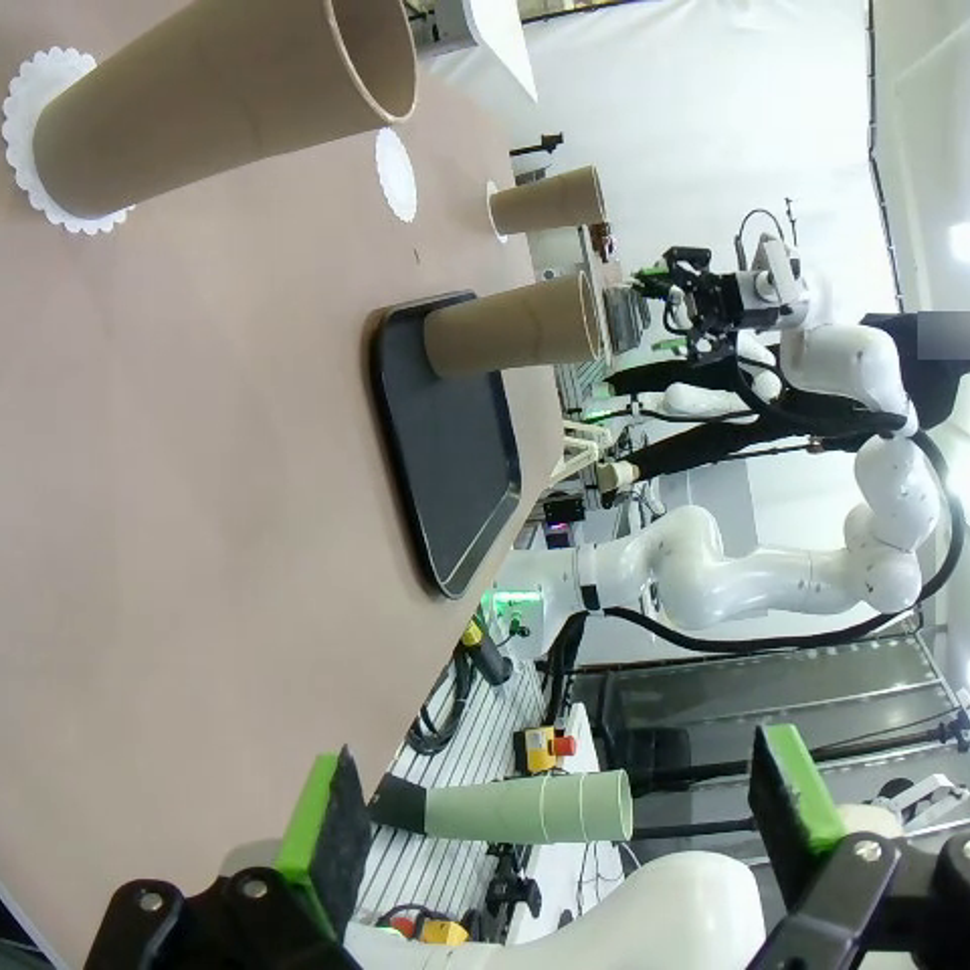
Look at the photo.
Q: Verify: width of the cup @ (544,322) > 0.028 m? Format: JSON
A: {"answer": true}
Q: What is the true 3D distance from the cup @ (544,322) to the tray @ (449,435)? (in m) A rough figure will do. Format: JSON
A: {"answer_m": 0.19}
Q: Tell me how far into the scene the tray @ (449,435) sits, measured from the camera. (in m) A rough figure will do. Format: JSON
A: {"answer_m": 0.76}
